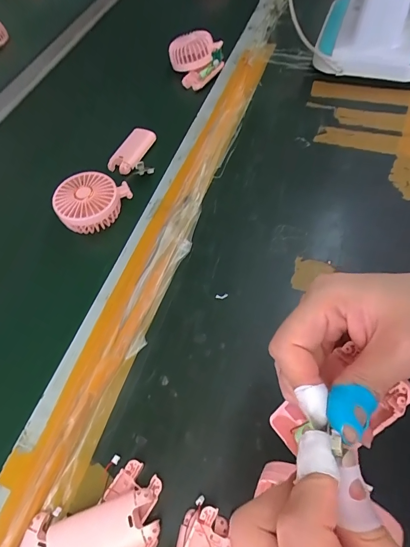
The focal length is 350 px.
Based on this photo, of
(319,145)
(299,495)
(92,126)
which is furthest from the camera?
(92,126)

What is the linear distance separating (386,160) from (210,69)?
1.152 feet

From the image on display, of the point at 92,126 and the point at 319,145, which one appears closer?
the point at 319,145

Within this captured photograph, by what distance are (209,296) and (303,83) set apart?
0.463 metres

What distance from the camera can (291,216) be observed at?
51.1 cm

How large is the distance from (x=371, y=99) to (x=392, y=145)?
0.121 m

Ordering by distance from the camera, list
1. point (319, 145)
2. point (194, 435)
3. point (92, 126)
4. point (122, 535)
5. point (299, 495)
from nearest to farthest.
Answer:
1. point (299, 495)
2. point (122, 535)
3. point (194, 435)
4. point (319, 145)
5. point (92, 126)

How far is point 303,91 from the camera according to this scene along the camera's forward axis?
0.633m

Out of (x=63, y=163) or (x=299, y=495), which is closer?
(x=299, y=495)

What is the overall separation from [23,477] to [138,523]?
12.3cm

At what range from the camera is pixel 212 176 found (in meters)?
0.556

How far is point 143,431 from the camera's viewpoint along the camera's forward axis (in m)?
0.371

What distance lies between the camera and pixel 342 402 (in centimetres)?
16.0

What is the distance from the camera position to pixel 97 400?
1.253ft

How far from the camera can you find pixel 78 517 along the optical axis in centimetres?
30.8

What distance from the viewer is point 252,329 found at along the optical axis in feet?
1.399

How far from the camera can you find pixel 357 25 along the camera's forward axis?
1.691 ft

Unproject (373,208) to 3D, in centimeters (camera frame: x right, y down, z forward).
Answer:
(25.5, -9.9, 52.4)

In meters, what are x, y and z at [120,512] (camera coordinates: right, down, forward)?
(-0.076, 0.212, 0.308)

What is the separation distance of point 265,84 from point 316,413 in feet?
2.152

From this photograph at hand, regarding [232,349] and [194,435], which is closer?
[194,435]

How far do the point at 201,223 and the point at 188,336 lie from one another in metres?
0.179

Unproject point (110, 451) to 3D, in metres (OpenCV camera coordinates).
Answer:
(-0.100, 0.188, 0.365)
